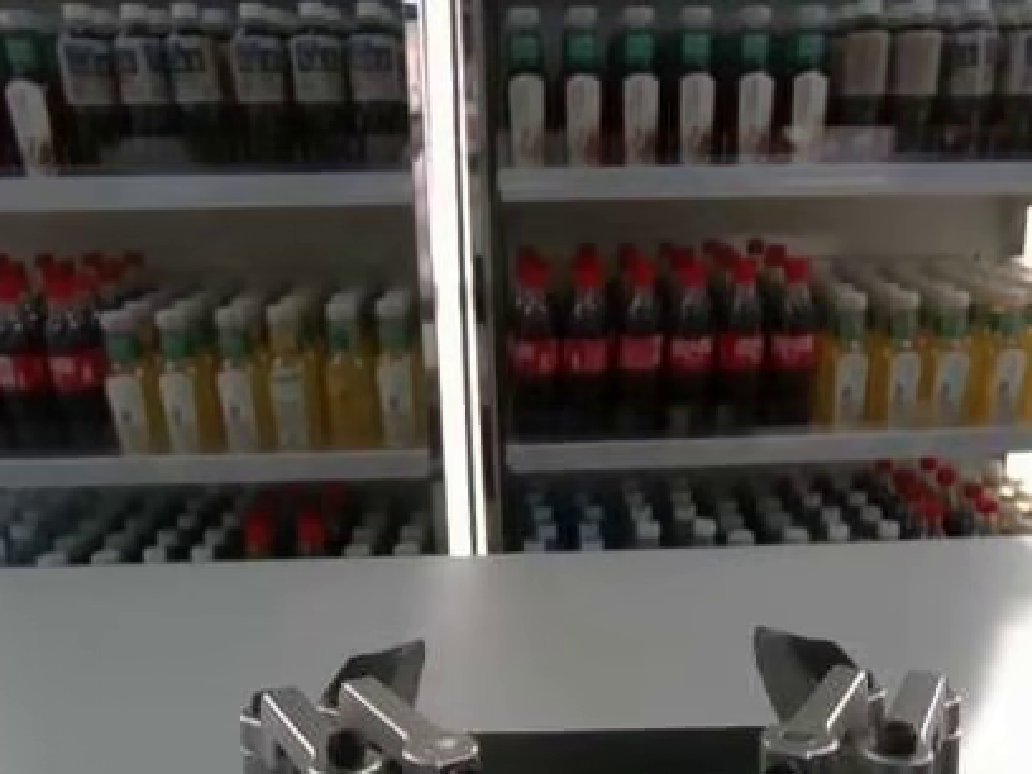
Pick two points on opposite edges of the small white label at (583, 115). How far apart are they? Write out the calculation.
Actual size ≈ 10.4 cm
Opposite edges: (583, 77), (583, 163)
Size in pixels = 163 − 77 = 86 px
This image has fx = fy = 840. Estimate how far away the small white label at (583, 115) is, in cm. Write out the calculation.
Depth = focal length × actual size / size in pixels = 840 × 10.4 / 86 = 101.6 cm
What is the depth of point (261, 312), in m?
1.148
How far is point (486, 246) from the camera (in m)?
1.016
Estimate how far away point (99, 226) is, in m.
1.373
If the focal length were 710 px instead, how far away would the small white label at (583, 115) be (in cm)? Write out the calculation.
Depth = focal length × actual size / size in pixels = 710 × 10.4 / 86 = 85.9 cm
